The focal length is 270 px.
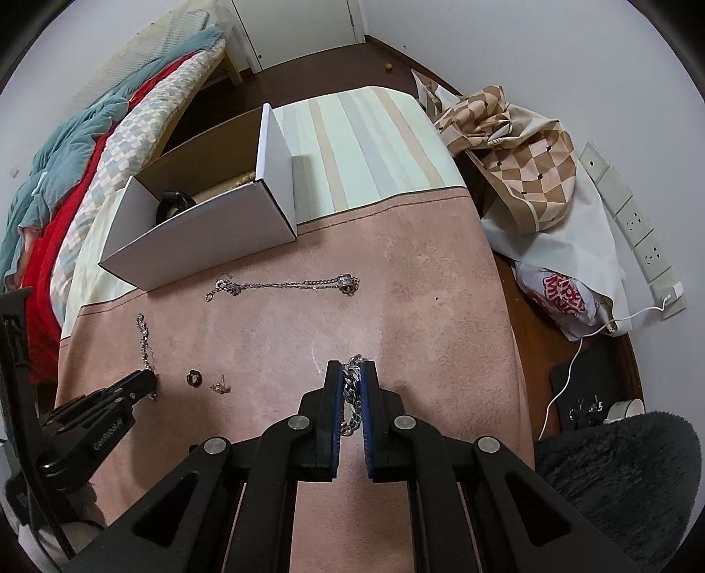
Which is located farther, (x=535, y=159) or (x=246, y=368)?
(x=535, y=159)

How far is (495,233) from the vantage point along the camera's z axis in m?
0.58

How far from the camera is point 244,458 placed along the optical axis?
6.2 centimetres

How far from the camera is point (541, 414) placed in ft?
1.55

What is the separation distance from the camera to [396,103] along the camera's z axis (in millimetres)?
252

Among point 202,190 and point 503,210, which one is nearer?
point 202,190

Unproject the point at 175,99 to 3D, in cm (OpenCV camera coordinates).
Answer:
(-62.0, -70.7, 60.8)

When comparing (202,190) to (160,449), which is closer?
(160,449)

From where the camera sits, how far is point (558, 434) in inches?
17.22

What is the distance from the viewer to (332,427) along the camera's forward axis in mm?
74

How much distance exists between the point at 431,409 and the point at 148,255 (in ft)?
0.79

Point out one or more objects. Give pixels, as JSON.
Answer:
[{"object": "ring pendant", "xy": [286, 285]}, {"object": "dark fuzzy cushion", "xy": [617, 476]}, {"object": "power strip", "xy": [634, 221]}, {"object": "chunky silver chain", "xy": [351, 388]}]

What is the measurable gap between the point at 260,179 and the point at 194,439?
194mm

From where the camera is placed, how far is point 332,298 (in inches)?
7.40

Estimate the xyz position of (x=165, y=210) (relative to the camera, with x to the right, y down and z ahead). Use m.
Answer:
(-0.212, -0.103, 0.246)

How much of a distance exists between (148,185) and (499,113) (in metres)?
0.70

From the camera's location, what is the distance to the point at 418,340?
0.549 ft

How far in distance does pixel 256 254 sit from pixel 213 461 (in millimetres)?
184
